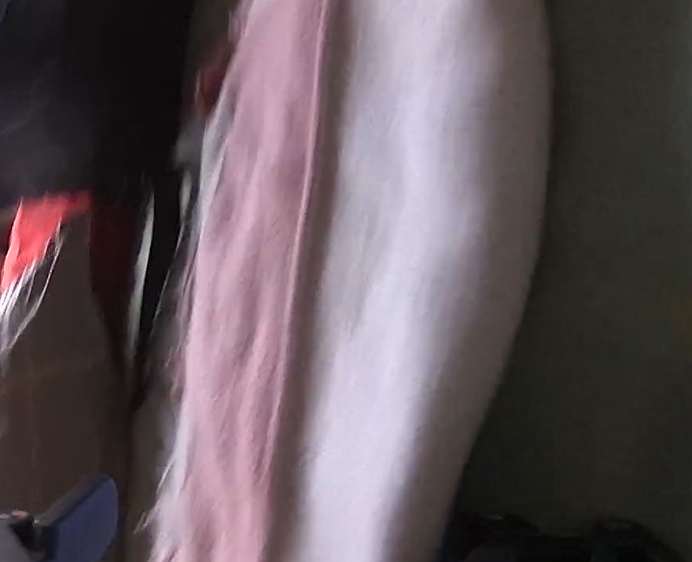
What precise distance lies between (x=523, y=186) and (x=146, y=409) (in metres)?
0.353

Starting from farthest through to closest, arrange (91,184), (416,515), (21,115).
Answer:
(91,184) → (21,115) → (416,515)

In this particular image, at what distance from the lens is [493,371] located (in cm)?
11.5

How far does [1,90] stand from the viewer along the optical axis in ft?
1.417

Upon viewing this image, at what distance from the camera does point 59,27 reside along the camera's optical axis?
1.390 feet

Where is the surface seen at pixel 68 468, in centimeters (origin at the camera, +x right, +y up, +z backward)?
(-24.5, -16.5, -46.1)

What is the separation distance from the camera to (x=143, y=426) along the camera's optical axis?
15.56 inches

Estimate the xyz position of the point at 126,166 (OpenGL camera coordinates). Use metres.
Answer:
(-0.196, 0.109, -0.505)

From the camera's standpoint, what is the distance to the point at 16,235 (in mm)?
815

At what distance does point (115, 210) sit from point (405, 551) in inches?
21.09

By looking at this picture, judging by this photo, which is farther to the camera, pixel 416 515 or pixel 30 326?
pixel 30 326

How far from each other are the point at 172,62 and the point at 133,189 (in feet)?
0.436

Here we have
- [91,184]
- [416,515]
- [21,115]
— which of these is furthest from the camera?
[91,184]

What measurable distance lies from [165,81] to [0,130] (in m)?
0.163

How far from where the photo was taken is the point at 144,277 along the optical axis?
17.34 inches

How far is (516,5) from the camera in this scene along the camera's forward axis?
0.382 ft

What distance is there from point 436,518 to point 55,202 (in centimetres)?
53.1

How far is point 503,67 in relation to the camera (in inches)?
4.57

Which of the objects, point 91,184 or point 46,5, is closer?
point 46,5

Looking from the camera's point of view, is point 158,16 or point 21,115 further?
point 158,16

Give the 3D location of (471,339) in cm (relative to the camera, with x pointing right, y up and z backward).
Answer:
(2.5, -1.1, -11.5)

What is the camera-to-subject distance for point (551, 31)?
4.55 inches

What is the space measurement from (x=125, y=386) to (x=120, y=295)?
13.4 centimetres
